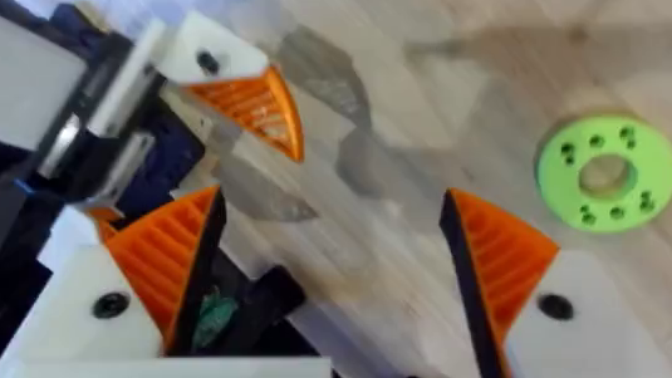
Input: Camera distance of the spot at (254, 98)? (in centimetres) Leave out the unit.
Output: 25.8
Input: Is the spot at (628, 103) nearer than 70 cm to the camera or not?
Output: Yes
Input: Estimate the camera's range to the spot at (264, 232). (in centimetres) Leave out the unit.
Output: 45.4
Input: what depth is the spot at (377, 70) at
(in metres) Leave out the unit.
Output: 0.380
